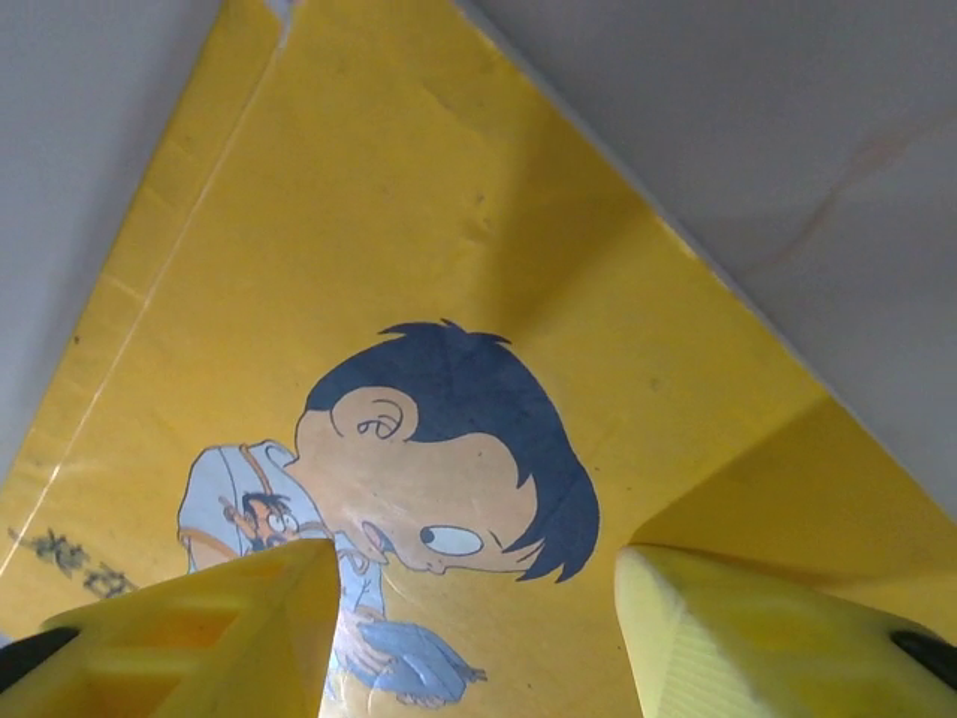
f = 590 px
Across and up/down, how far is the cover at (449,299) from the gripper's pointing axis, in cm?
Shift 0.5 cm to the left and 4.2 cm up.
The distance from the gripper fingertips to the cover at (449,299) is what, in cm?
That's about 4.4 cm.
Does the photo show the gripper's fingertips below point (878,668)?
No.
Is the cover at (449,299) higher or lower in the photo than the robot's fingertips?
The cover at (449,299) is higher in the photo.
